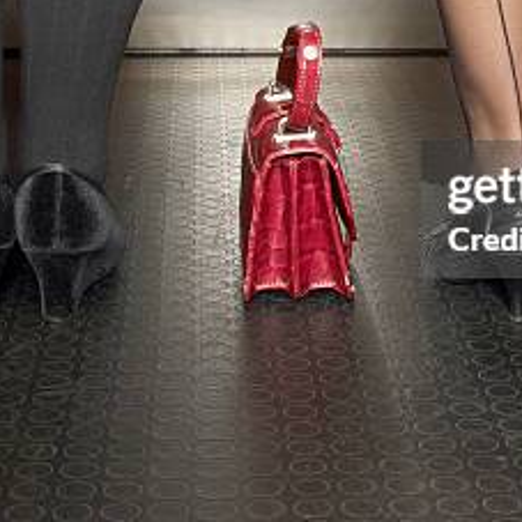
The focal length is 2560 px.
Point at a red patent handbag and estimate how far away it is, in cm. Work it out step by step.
Location: (295, 182)
Edges: (293, 26), (295, 295)
Size in pixels = √((295 − 293)² + (295 − 26)²) = 269 px
Actual size ≈ 21.7 cm
Distance = focal length × actual size / size in pixels = 2560 × 21.7 / 269 = 206.5 cm
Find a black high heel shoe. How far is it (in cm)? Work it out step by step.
Location: (65, 235)
Edges: (56, 164), (77, 306)
Size in pixels = √((77 − 56)² + (306 − 164)²) = 144 px
Actual size ≈ 11.4 cm
Distance = focal length × actual size / size in pixels = 2560 × 11.4 / 144 = 202.7 cm
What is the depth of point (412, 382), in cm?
190.9
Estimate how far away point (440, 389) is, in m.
1.896
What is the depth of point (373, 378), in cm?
191.8
